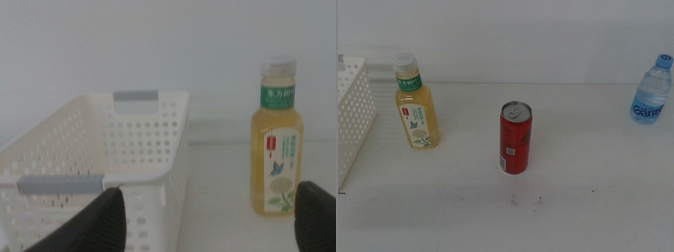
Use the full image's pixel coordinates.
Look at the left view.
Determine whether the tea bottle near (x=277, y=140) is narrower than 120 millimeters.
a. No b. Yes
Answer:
b. Yes
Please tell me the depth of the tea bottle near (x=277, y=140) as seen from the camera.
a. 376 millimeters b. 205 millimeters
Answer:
a. 376 millimeters
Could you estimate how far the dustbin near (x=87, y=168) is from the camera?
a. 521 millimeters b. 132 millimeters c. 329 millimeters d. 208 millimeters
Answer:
a. 521 millimeters
